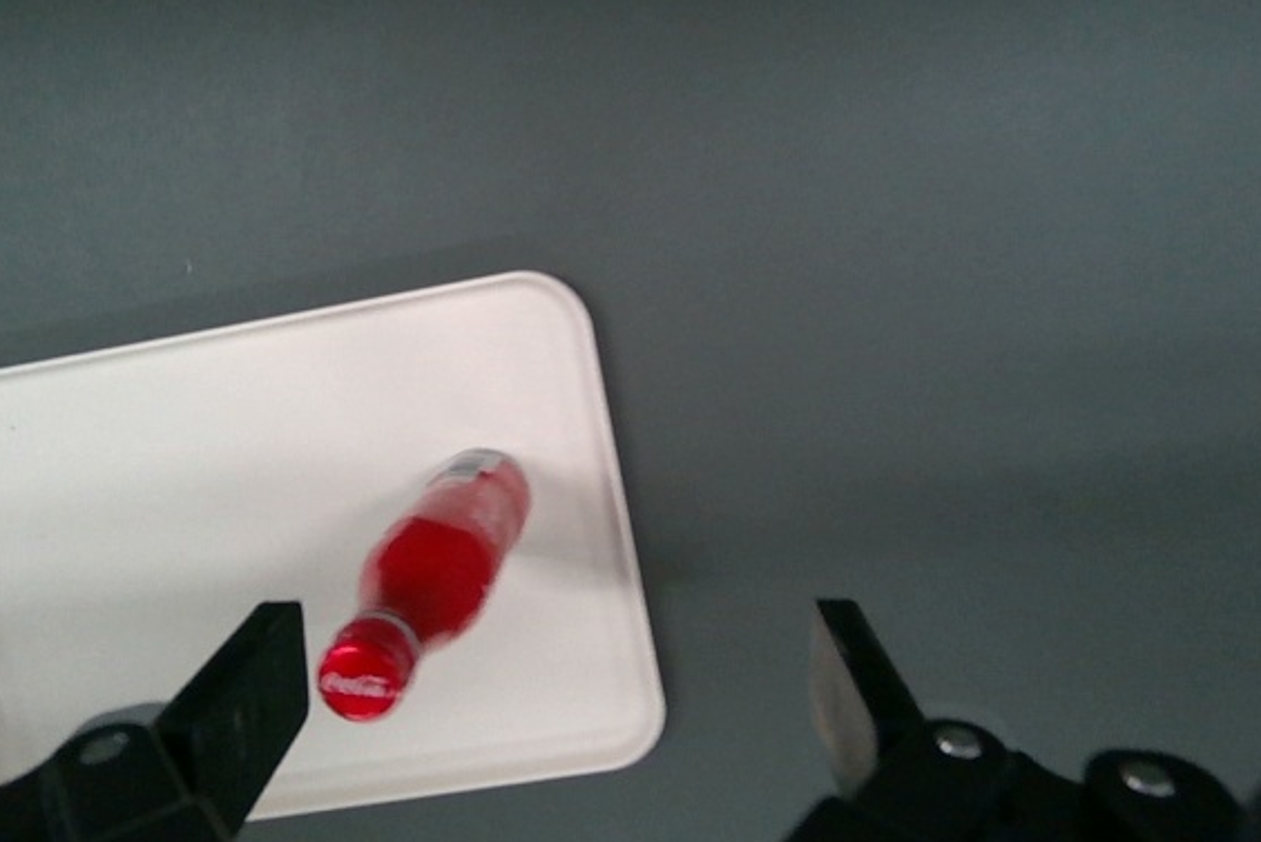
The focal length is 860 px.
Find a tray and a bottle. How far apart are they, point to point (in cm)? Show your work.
Tray: at (114, 499), depth ≈ 44.2 cm
Bottle: at (427, 577), depth ≈ 29.7 cm
Offset across the image ≈ 19.2 cm
Depth offset = 44.2 − 29.7 = 14.5 cm
Distance = √(offset across the image² + depth offset²) = √(19.2² + 14.5²) = 24.1 cm
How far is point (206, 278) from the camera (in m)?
0.432
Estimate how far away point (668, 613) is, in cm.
44.3
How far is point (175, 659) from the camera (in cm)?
45.0
